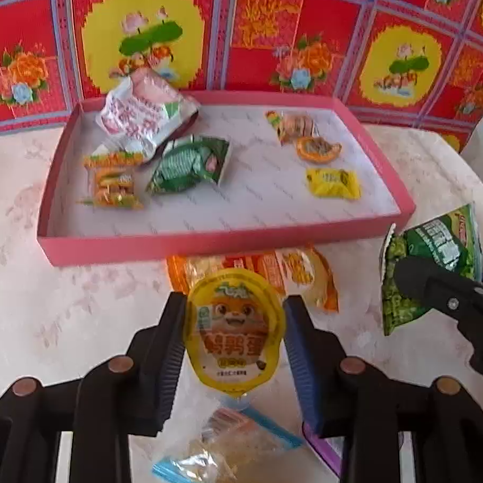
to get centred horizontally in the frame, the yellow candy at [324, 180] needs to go left.
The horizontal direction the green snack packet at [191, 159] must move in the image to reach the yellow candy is right.
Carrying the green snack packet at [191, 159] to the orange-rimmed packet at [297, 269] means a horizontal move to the right in the frame.
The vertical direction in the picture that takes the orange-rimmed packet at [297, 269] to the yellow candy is up.
